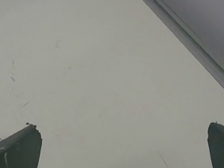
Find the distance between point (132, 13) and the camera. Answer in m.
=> It's about 0.573m away.
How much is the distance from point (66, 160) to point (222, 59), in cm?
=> My estimate is 29.7cm.
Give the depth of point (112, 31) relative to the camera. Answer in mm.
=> Its depth is about 554mm.
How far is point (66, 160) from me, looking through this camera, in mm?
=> About 414mm.
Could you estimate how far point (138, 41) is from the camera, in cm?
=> I'd say 52.3cm.
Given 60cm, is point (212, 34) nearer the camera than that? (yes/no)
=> yes
